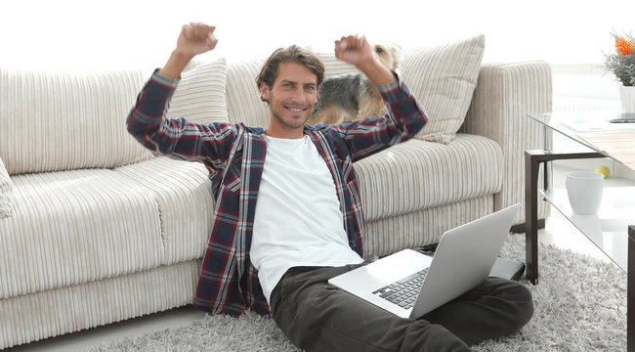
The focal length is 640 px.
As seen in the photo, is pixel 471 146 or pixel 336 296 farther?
pixel 471 146

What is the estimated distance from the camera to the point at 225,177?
1754 mm

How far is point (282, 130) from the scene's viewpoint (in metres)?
1.80

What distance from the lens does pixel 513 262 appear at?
2.10m

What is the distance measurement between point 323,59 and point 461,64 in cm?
54

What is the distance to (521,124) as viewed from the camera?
8.09 feet

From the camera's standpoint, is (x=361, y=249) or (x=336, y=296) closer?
(x=336, y=296)

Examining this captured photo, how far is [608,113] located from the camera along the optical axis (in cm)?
206

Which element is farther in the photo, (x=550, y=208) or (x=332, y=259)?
(x=550, y=208)

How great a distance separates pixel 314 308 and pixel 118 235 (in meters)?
0.60

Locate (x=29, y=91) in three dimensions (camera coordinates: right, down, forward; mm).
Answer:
(-956, -281, 2125)

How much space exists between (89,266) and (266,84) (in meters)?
0.68

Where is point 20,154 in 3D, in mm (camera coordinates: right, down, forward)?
(-969, -72, 2084)

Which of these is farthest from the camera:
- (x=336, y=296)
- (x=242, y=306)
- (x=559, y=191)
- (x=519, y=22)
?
(x=519, y=22)

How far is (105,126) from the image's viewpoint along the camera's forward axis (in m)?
2.21

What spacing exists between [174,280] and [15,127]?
2.52 feet

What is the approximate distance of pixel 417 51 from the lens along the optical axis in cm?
257

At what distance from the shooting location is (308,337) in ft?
4.82

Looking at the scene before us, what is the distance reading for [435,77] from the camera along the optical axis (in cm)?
246

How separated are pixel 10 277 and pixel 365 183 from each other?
42.5 inches

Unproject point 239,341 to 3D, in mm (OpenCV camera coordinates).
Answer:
(-202, 432, 1667)

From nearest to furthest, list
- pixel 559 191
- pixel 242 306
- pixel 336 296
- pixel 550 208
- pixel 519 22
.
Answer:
pixel 336 296 → pixel 242 306 → pixel 559 191 → pixel 550 208 → pixel 519 22

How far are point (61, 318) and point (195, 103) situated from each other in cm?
89
